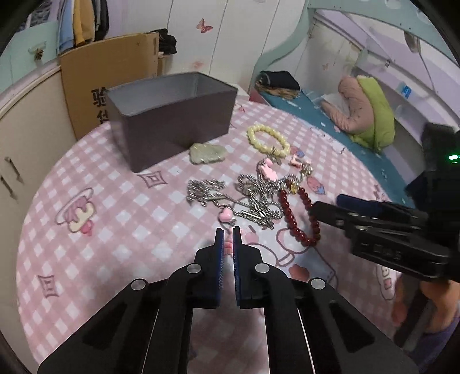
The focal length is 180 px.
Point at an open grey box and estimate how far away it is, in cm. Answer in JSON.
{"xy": [172, 114], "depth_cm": 15.3}
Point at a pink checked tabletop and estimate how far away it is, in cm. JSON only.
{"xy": [115, 230], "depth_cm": 12.8}
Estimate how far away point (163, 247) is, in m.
0.130
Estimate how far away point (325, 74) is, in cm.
133.7
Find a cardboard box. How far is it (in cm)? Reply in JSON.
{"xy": [109, 77], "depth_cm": 51.3}
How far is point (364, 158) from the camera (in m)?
0.974
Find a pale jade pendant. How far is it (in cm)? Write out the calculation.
Pixel: (207, 152)
Edges: (189, 153), (227, 153)
Size in pixels = 227 - 189 = 38 px
Physical size: about 4.4 cm
Distance = focal length * physical size / size in pixels = 180 * 4.4 / 38 = 20.8 cm
